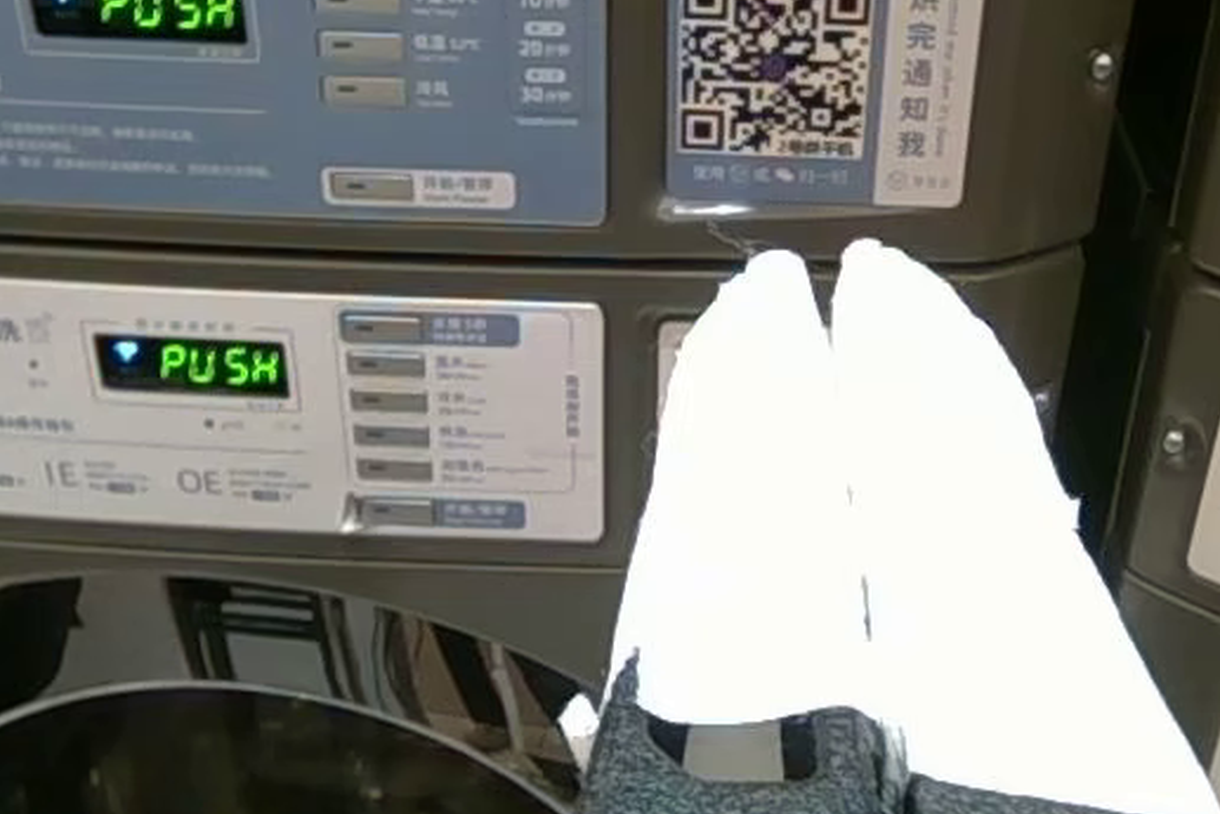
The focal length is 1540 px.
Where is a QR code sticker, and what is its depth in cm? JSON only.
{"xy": [772, 43], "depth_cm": 49.2}
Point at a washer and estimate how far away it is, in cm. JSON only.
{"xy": [60, 562], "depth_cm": 60.3}
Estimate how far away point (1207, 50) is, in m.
0.514
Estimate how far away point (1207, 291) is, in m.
0.536
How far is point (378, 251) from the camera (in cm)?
53.0
